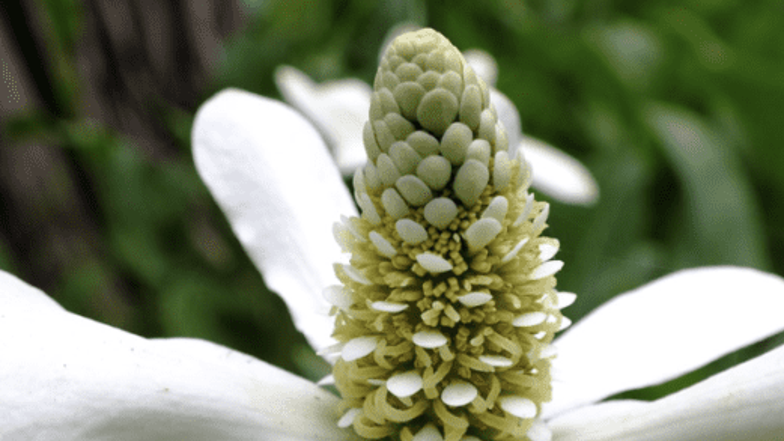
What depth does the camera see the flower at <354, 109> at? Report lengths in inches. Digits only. 5.7
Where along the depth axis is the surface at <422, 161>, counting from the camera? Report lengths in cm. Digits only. 8.6
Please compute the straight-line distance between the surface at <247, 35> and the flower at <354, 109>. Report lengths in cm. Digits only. 3.7
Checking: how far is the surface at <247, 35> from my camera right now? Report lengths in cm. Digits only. 17.4
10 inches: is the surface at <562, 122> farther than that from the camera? no
